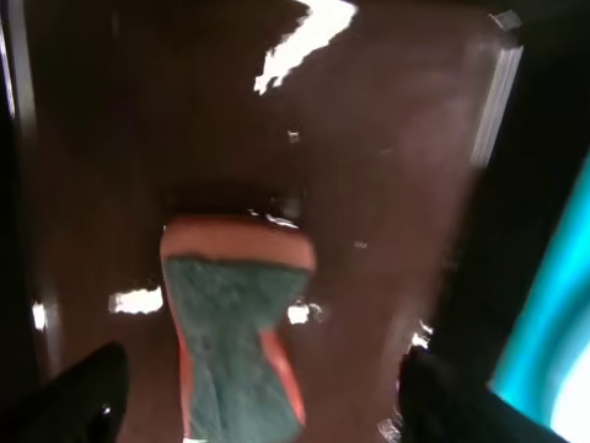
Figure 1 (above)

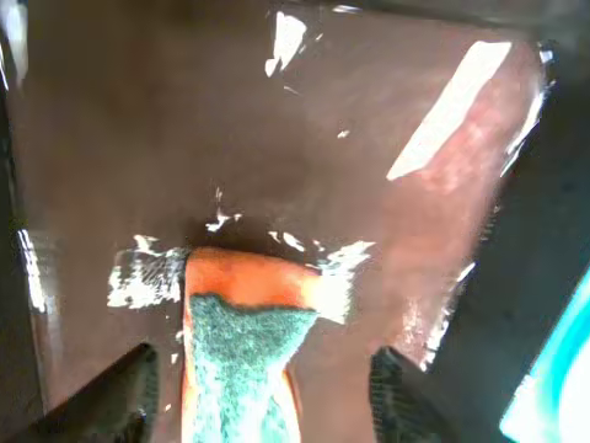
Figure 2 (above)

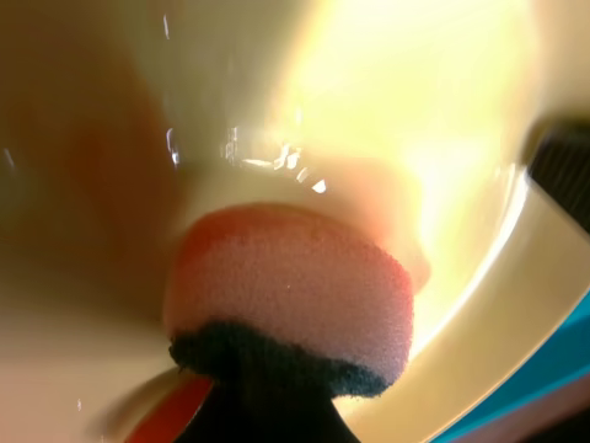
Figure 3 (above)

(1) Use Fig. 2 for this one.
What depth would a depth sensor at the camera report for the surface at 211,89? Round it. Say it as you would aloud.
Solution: Twelve centimetres.
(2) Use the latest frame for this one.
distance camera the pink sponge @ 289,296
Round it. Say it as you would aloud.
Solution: Seven centimetres.
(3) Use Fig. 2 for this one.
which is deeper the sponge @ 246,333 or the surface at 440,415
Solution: The sponge @ 246,333.
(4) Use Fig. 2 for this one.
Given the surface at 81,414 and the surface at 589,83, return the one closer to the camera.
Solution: The surface at 81,414.
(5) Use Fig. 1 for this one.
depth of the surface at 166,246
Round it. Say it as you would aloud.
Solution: Fourteen centimetres.
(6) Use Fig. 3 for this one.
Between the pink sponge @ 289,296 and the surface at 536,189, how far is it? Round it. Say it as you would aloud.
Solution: Seven centimetres.
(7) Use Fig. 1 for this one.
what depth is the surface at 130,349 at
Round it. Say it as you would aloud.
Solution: Seventeen centimetres.
